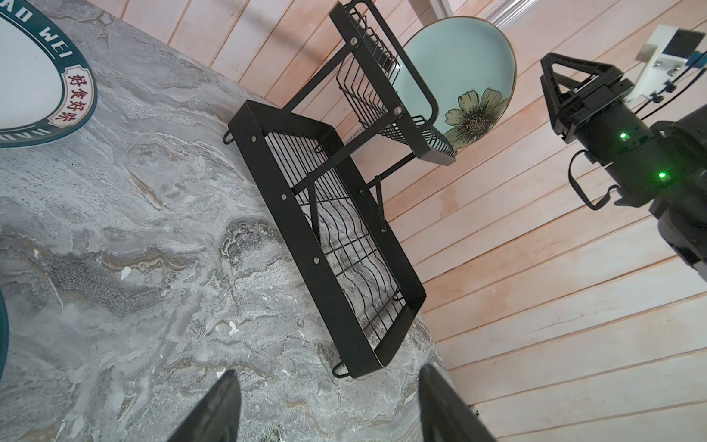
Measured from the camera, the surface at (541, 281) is 67.8cm away.
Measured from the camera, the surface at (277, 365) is 33.5cm away.
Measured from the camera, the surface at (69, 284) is 21.6cm away.
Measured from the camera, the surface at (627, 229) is 61.9cm away.
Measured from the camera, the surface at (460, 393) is 74.0cm away.
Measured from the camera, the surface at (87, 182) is 26.0cm away.
